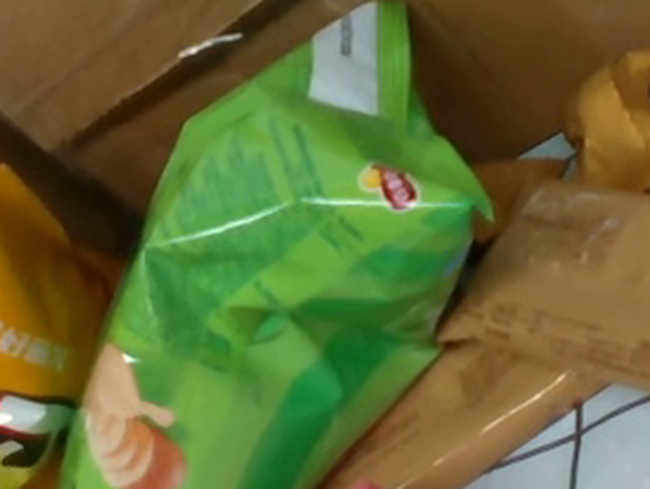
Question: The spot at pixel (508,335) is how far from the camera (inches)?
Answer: 14.3 inches

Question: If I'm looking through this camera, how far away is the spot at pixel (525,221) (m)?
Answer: 0.384 metres

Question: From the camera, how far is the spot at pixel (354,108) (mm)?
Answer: 367 millimetres

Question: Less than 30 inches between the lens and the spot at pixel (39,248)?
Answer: Yes

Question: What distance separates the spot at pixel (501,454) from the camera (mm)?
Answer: 372 millimetres

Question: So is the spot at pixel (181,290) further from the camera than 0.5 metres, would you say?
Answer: No

